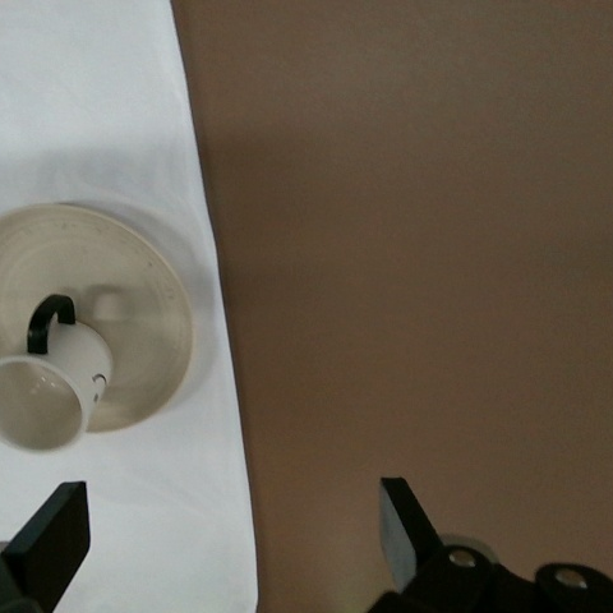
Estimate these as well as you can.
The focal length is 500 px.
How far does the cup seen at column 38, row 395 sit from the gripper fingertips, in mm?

I estimate 386 millimeters.

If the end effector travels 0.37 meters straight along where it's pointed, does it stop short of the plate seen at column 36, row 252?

No.

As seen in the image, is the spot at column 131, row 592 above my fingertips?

No.

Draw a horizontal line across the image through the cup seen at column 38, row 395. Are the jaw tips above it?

No.

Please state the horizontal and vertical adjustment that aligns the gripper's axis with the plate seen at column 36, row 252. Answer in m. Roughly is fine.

You'd move 0.19 meters left and 0.08 meters up.

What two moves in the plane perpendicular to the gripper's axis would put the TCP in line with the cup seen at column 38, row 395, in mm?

The gripper should go 211 millimeters left and 62 millimeters down.

